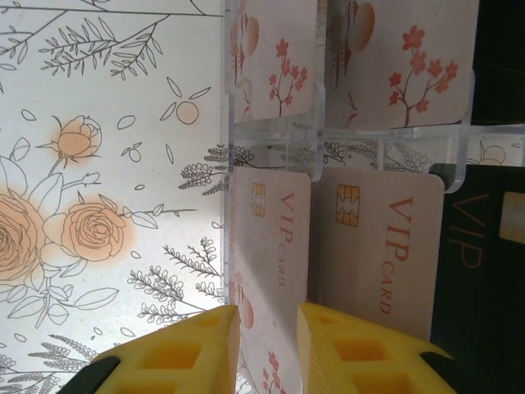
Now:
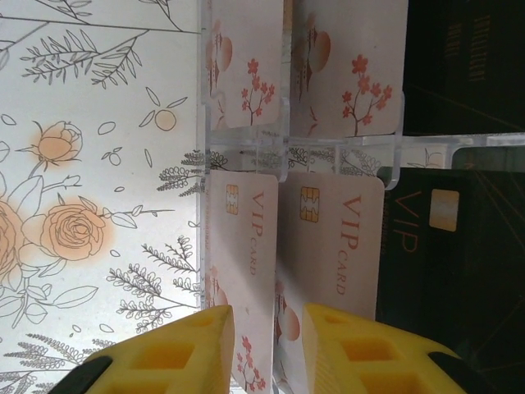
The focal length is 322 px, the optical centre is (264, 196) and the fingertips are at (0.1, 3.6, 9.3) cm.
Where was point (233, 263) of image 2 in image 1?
[259, 270]
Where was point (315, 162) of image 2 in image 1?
[352, 157]
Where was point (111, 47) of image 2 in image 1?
[130, 35]
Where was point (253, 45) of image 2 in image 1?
[282, 24]
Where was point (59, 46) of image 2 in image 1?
[77, 36]
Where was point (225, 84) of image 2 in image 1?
[252, 70]
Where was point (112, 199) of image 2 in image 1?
[133, 198]
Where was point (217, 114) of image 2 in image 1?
[243, 105]
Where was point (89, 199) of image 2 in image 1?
[108, 197]
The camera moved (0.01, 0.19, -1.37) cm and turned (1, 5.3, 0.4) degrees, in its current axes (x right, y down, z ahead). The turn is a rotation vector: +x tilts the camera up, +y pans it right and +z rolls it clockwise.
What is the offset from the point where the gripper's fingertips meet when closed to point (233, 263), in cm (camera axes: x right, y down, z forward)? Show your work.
Match in image 1: (259, 270)
Lens distortion: small
With the camera's turn undone = (259, 270) rotated by (-1, -5.3, -0.4) degrees = (230, 277)
Parallax in y = 277 - 263 = 14 px
Pixels from centre = 277 - 196 = 81 px
Depth = (focal length * move down - pixels from centre * move ahead) / parallax = (322 * 0.19 - 81 * (-1.37)) / 14 = (61.18 - (-110.97)) / 14 = 172.15 / 14 = 12.3 cm
Right of the camera = (x - centre x) * depth / focal length = (233 - 264) * 12.3 / 322 = -1.2 cm
Down from the camera = (y - centre y) * depth / focal length = (263 - 196) * 12.3 / 322 = 2.6 cm
From the fingertips = (right, down, depth) - fingertips = (-1.2, 2.6, 12.3) - (0.1, 3.6, 9.3) = (-1.3, -1.0, 3.0) cm
If I closed now, would that point be between the fingertips? no
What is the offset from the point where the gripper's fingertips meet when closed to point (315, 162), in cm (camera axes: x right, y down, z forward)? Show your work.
Match in image 1: (352, 157)
Lens distortion: small
With the camera's turn undone = (352, 157) rotated by (-1, -5.3, -0.4) degrees = (320, 163)
Parallax in x = 320 - 315 = 5 px, too small to triangulate
Depth: about 14.7 cm
Right of the camera = (x - centre x) * depth / focal length = (315 - 264) * 14.7 / 322 = 2.3 cm
Down from the camera = (y - centre y) * depth / focal length = (162 - 196) * 14.7 / 322 = -1.6 cm
From the fingertips = (right, down, depth) - fingertips = (2.3, -1.6, 14.7) - (0.1, 3.6, 9.3) = (2.2, -5.2, 5.4) cm
If I closed now, would that point be between the fingertips? no
